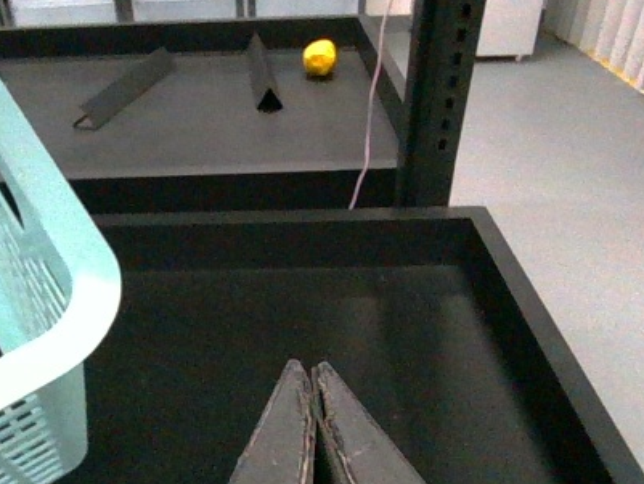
**Question:** Is it the black slotted post located at (447, 26) or the yellow fruit located at (320, 57) that's farther from the camera?
**Answer:** the yellow fruit

**Question:** The black slotted post located at (447, 26) to the yellow fruit located at (320, 57), how far? Give it in centimetres.
**Answer:** about 63.0 centimeters

**Question:** Between point (374, 291) and point (450, 449), which is further from where the shot was taken?
**Answer:** point (374, 291)

**Question:** Of point (84, 118) and point (370, 476), which one is farther from the camera?
**Answer:** point (84, 118)

**Question:** Compute the depth difference, point (240, 86) minus point (366, 182). Give it in centimetres.
**Answer:** about 39.7 centimeters

**Question:** How far would I have to move to get from point (601, 422) to point (370, 476) in a straight line? Give it in centimetres.
**Answer:** about 53.4 centimeters

**Question:** What distance is point (601, 422) from the camera at? Give it in centimetres.
**Answer:** about 54.5 centimeters

**Question:** dist point (366, 182) to point (240, 86)? Give it in centimetres.
**Answer:** about 50.9 centimeters

